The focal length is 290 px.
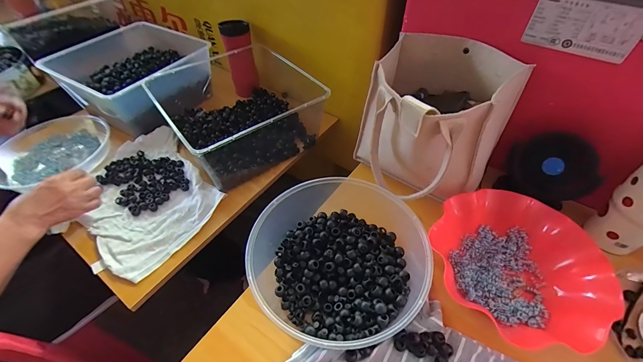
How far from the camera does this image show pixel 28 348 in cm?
51.3

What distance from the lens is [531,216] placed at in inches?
18.12

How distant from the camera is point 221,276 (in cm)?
91.6

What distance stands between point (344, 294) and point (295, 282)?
7.3 cm

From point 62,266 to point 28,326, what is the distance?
124mm

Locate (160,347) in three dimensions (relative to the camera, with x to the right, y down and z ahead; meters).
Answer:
(-0.436, 0.450, 0.794)

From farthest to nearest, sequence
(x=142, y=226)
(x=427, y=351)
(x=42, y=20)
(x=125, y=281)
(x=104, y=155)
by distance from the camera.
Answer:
(x=42, y=20)
(x=104, y=155)
(x=142, y=226)
(x=125, y=281)
(x=427, y=351)

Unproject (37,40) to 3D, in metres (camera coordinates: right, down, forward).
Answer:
(-0.824, -0.407, 0.849)

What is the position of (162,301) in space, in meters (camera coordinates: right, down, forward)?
(-0.415, 0.316, 0.765)

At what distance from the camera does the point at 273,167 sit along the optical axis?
2.118 feet

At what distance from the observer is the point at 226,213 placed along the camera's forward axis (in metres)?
0.58

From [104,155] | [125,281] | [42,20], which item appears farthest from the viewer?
[42,20]

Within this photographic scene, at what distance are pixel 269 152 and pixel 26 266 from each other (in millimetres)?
503

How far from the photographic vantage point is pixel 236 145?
65.1 cm

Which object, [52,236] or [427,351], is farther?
[52,236]

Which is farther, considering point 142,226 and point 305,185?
point 142,226

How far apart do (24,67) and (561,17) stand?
3.970 feet

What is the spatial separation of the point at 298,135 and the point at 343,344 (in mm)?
506

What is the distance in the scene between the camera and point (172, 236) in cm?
54.2

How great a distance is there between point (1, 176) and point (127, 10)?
0.79 metres

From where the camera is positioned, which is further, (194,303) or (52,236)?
(194,303)

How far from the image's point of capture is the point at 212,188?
617mm

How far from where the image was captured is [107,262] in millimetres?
503
